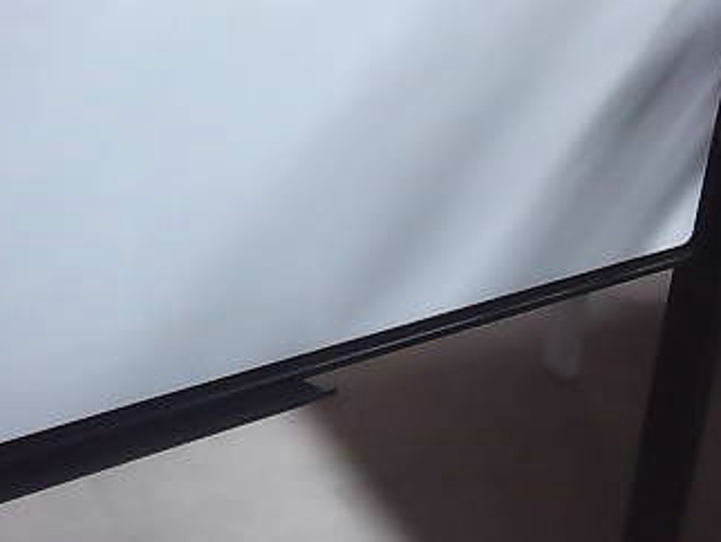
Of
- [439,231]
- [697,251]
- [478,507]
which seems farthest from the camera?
[478,507]

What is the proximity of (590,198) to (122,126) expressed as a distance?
31.9 cm

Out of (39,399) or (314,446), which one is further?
(314,446)

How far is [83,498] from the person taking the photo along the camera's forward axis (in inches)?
59.38

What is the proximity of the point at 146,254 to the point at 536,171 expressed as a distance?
0.246 m

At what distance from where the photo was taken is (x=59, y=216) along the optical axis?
0.452m

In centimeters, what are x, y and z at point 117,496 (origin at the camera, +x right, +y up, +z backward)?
(-36.3, -33.5, -151.7)

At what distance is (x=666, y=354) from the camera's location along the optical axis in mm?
797

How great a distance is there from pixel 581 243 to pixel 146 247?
30.1 cm

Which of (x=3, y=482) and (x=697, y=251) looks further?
(x=697, y=251)

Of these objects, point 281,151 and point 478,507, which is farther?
point 478,507

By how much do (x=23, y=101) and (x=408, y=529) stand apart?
117.2 centimetres

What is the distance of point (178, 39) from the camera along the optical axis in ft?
1.457

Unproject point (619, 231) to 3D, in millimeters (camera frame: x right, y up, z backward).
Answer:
(169, 26, -675)

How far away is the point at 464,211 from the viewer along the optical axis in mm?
589

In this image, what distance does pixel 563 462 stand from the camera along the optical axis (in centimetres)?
162.6

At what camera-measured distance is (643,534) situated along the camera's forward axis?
88.2 cm

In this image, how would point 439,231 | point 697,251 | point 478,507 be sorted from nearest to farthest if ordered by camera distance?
point 439,231 → point 697,251 → point 478,507

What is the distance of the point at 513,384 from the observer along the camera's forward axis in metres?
1.805

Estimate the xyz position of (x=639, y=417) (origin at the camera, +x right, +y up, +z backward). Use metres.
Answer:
(0.464, -0.244, -1.731)

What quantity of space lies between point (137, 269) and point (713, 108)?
40.0 cm

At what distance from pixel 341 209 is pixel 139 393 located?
0.466ft

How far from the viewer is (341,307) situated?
22.42 inches
